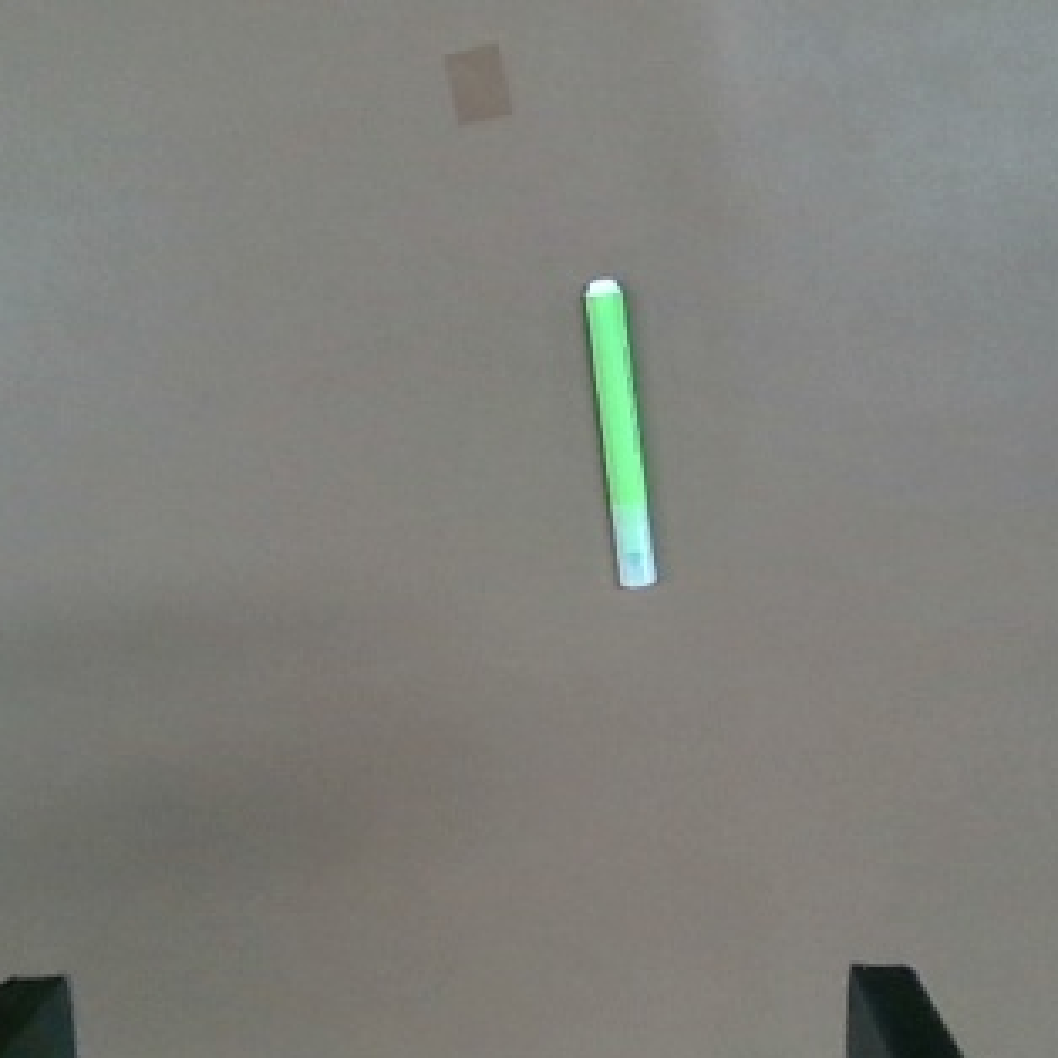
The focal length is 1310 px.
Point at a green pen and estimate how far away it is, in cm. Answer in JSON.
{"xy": [601, 298], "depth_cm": 55.6}
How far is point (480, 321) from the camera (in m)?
0.56
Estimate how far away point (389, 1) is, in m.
0.55
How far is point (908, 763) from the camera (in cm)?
58.2
